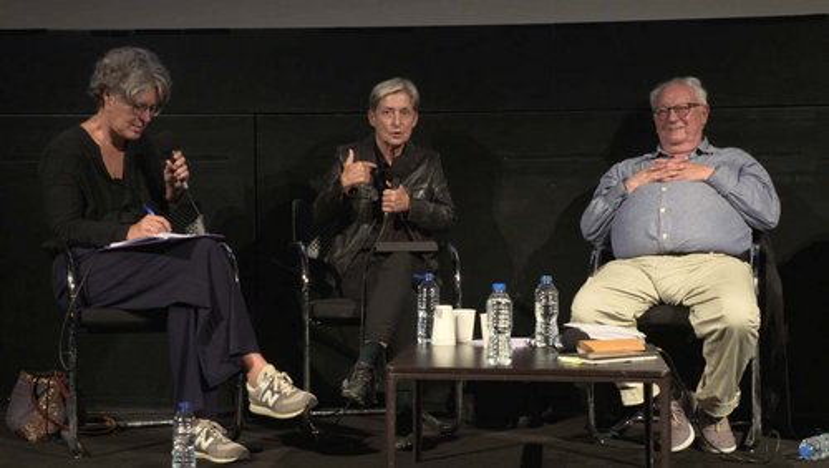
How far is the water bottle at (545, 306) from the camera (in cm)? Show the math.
Endpoints: (547, 274), (547, 347)
True size ≈ 22.9 cm
Apparent size = 347 − 274 = 73 px
Focal length ≈ 1160 px
Distance = focal length × true size / apparent size = 1160 × 22.9 / 73 = 363.9 cm
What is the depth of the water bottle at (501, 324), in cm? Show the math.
Endpoints: (499, 282), (499, 365)
True size ≈ 22.5 cm
Apparent size = 365 − 282 = 83 px
Distance = focal length × true size / apparent size = 1160 × 22.5 / 83 = 314.5 cm
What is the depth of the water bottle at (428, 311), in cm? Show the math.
Endpoints: (427, 272), (427, 343)
True size ≈ 24.6 cm
Apparent size = 343 − 272 = 71 px
Distance = focal length × true size / apparent size = 1160 × 24.6 / 71 = 401.9 cm
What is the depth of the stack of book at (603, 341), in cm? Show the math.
Endpoints: (563, 344), (656, 348)
True size ≈ 24.9 cm
Apparent size = √((656 − 563)² + (348 − 344)²) = 93 px
Distance = focal length × true size / apparent size = 1160 × 24.9 / 93 = 310.6 cm
